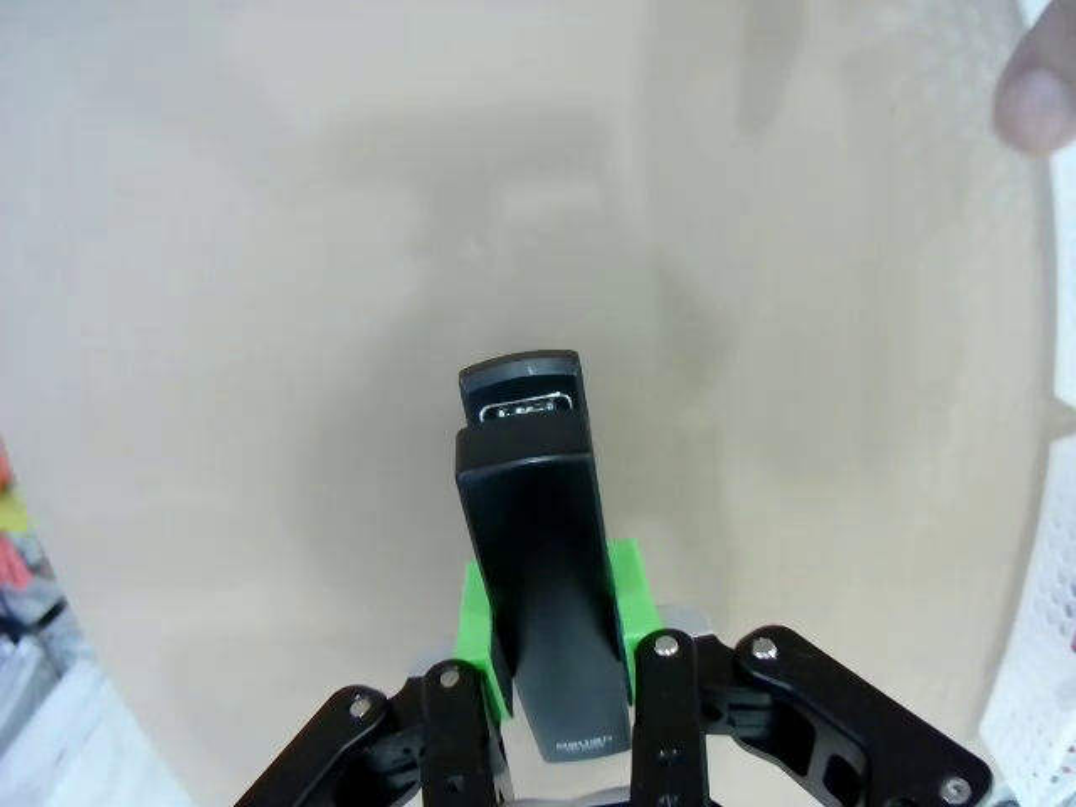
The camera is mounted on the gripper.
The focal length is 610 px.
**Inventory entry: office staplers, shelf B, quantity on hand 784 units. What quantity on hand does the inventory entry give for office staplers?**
The entry gives a quantity of 784 units.

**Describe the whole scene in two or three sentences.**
A gripper with black linkages and bright green pads holds a black stapler over a plain beige surface. A fingertip shows at the upper right, and white perforated objects run along the right edge. Blurry colorful items are visible at the lower left.

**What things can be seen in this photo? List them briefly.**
A black stapler, a gripper with black arms and green pads, a fingertip, a beige surface, perforated white objects and some blurry colorful items.

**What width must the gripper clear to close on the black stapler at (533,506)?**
1.0 inches

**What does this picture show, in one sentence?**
It shows a black stapler held between the green pads of a gripper above a beige surface with soft shadows.

